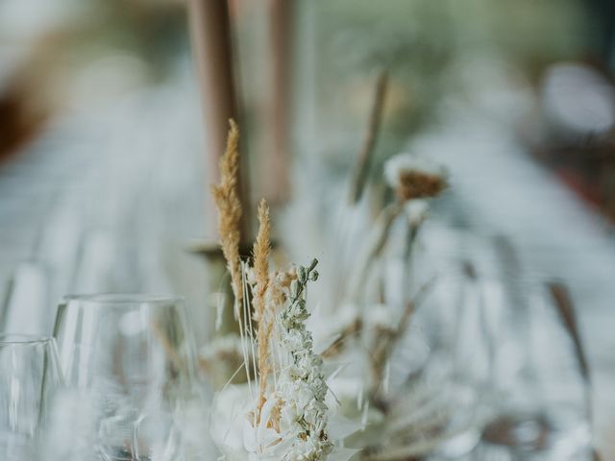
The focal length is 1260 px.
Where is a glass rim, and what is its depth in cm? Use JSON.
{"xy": [123, 299], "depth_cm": 66.6}
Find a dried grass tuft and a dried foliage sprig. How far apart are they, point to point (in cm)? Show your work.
Dried grass tuft: at (231, 209), depth ~ 61.1 cm
Dried foliage sprig: at (259, 299), depth ~ 58.8 cm
Gap across the image ~ 4.5 cm
Depth gap = 61.1 - 58.8 = 2.3 cm
Total distance = sqrt(gap across the image**2 + depth gap**2) = sqrt(4.5**2 + 2.3**2) = 5.1 cm
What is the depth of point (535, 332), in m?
0.877
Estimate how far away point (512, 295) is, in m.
0.886
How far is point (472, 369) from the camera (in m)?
0.886
